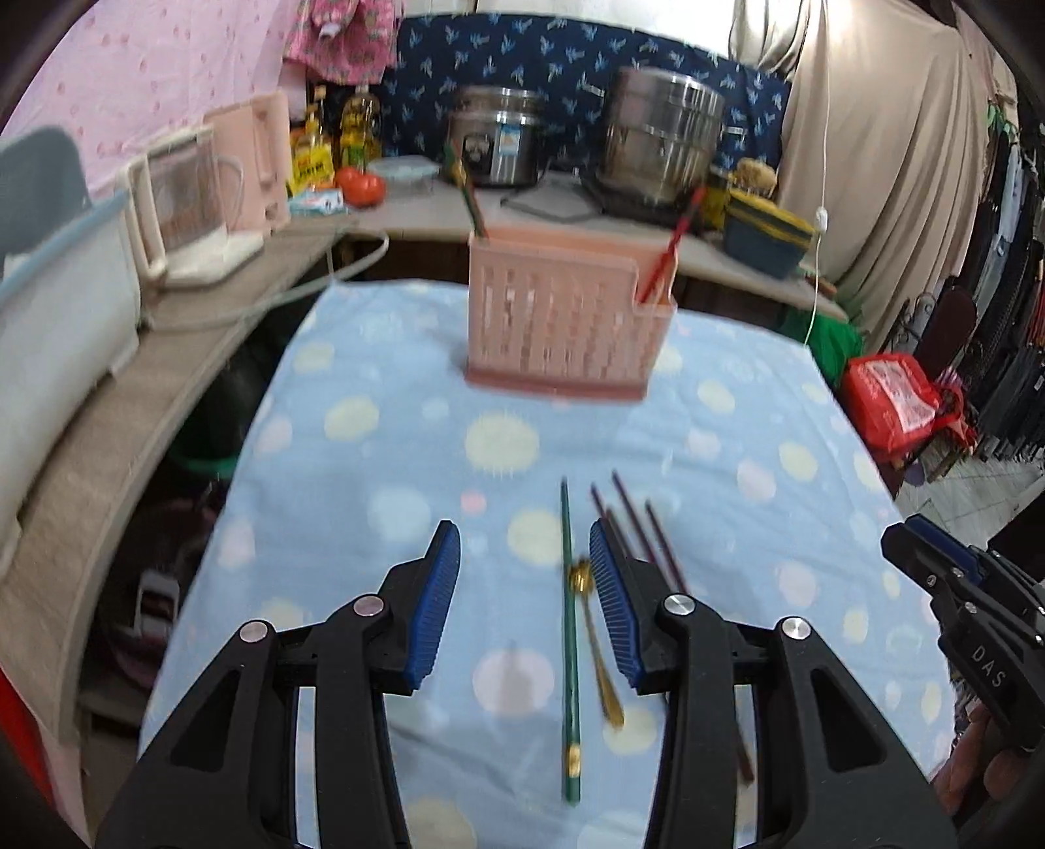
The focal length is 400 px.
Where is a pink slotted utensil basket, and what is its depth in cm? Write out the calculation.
Location: (560, 319)
Endpoints: (468, 309), (665, 337)
Size in the image = √((665 - 468)² + (337 - 309)²) = 199 px
Actual size ≈ 18.0 cm
Depth = focal length · actual size / size in the image = 400 · 18.0 / 199 = 36.2 cm
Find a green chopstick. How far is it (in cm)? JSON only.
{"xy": [570, 627], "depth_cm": 23.6}
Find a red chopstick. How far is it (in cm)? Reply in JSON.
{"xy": [673, 245], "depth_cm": 33.4}
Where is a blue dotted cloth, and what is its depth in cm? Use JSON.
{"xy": [392, 471], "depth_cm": 31.0}
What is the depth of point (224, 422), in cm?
48.2
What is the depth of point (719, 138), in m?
0.66
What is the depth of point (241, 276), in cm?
40.7
